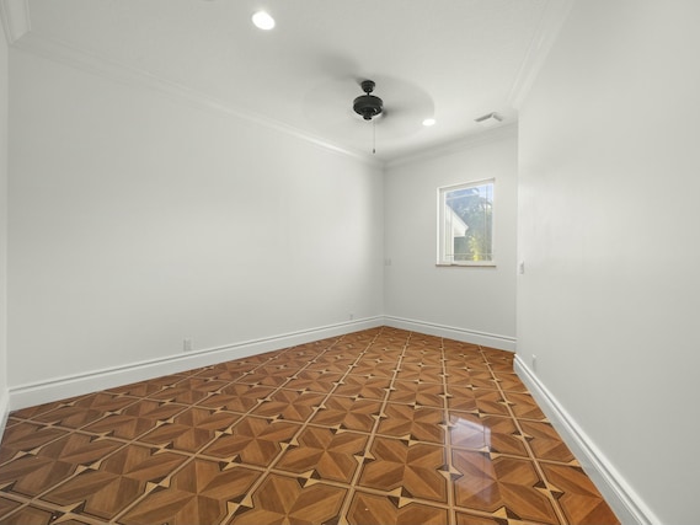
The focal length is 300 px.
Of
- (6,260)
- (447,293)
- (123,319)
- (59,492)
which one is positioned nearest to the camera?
(59,492)

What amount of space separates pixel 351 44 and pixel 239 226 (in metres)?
2.31

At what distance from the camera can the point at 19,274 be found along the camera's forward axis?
2552 mm

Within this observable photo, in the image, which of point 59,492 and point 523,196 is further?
point 523,196

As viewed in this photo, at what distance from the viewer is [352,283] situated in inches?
202

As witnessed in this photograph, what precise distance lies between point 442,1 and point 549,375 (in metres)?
2.85

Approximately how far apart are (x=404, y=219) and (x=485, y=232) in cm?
144

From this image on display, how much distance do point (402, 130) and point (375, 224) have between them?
2070mm

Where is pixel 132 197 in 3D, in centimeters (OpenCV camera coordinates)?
(-209, -63, 306)

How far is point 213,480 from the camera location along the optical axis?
5.46ft

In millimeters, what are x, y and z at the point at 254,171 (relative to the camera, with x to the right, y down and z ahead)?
(-1198, -1152, 3921)

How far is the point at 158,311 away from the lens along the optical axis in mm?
3199

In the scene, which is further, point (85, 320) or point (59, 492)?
point (85, 320)

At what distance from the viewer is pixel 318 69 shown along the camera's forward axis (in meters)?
2.88

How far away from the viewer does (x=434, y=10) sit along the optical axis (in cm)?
216

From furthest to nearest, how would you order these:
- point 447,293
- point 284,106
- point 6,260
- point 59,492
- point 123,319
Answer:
point 447,293 → point 284,106 → point 123,319 → point 6,260 → point 59,492

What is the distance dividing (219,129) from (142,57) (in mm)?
911

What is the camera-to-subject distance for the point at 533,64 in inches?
102

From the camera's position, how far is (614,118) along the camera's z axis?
4.71ft

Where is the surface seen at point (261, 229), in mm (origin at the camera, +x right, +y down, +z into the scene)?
(-1131, -431, 4010)

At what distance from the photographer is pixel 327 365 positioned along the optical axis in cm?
350

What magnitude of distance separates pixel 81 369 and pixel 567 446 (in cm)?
383
